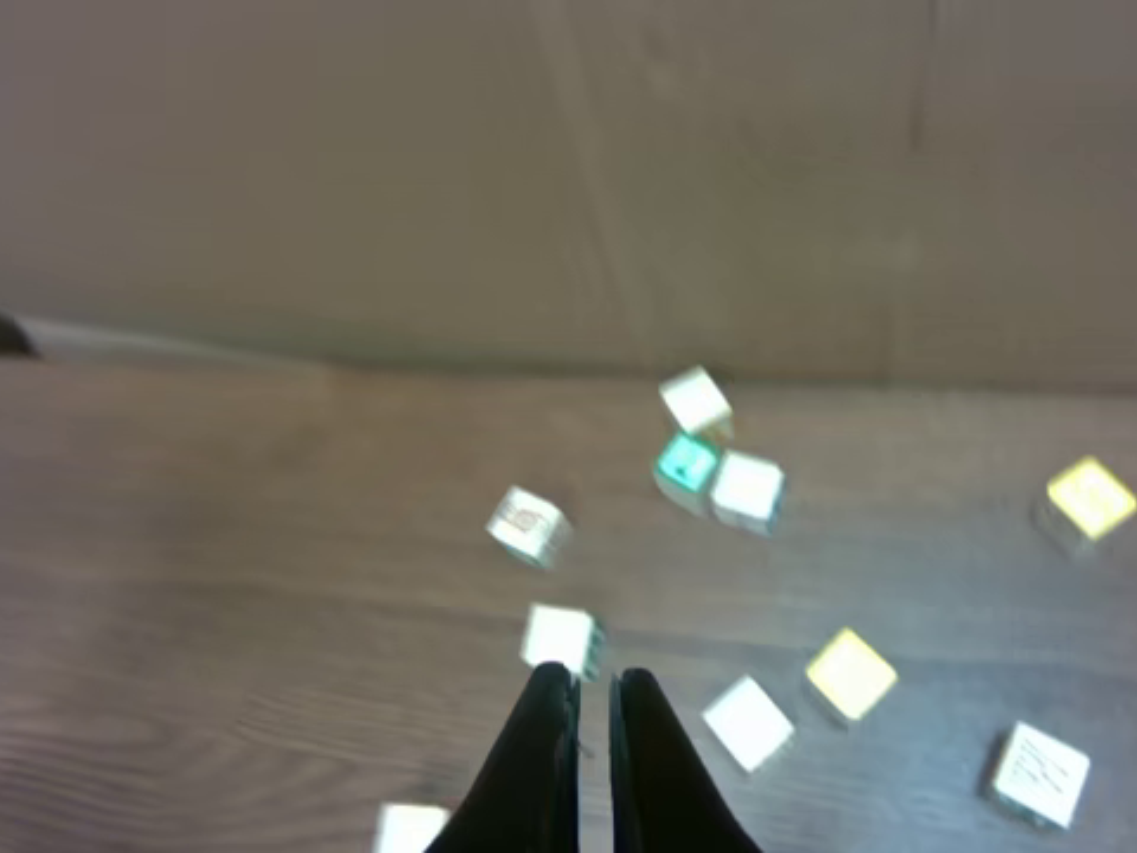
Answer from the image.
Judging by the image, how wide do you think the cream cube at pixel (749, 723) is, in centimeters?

3.0 centimeters wide.

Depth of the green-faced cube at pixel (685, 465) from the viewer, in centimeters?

It's 42.3 centimeters away.

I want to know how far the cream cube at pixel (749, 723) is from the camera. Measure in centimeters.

Looks like 35.4 centimeters.

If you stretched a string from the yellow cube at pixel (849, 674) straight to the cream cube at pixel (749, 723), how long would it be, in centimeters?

Somewhere around 5.1 centimeters.

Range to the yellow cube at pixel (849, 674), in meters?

The yellow cube at pixel (849, 674) sits about 0.353 meters away.

